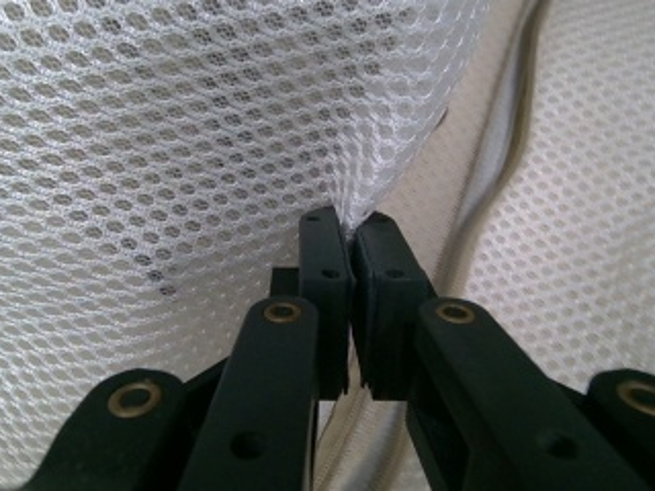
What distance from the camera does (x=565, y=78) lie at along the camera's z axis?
0.152 metres

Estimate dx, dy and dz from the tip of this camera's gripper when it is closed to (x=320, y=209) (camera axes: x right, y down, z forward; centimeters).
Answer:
(-0.8, -1.1, 0.5)

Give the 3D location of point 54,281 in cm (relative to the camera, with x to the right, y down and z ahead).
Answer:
(-7.1, 0.9, 11.2)

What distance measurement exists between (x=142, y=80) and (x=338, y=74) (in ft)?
0.157

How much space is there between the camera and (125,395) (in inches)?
2.34

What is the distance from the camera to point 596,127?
0.486 ft

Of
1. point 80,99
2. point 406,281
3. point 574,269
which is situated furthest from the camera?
point 574,269

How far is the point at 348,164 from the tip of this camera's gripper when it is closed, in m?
0.022

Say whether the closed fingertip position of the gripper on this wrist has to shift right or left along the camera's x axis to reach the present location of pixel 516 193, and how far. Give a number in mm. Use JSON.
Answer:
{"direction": "right", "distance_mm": 54}

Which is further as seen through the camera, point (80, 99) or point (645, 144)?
point (645, 144)

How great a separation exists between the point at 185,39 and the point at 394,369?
0.259 ft

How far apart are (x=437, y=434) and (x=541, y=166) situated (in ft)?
0.351

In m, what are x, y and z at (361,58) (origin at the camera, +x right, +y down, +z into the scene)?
(0.007, -0.041, 0.098)

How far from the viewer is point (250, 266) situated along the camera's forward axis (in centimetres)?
12.6

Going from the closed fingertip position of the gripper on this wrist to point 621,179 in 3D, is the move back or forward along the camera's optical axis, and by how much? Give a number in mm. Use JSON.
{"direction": "forward", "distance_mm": 32}

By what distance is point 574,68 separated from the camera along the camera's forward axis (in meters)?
0.153

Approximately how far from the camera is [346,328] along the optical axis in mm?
84

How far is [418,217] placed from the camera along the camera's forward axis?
5.87 inches

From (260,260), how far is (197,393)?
0.204 ft

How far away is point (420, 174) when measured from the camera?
5.99 inches

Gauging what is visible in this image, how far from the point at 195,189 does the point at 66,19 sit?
0.049m

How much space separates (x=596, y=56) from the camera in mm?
154

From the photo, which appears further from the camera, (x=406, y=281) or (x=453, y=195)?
(x=453, y=195)

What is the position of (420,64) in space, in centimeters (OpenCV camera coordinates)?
(2.0, -3.9, 9.7)

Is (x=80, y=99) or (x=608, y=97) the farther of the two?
(x=608, y=97)

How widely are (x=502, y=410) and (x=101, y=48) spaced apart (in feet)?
0.363

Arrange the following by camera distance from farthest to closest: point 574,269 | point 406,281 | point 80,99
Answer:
point 574,269
point 80,99
point 406,281
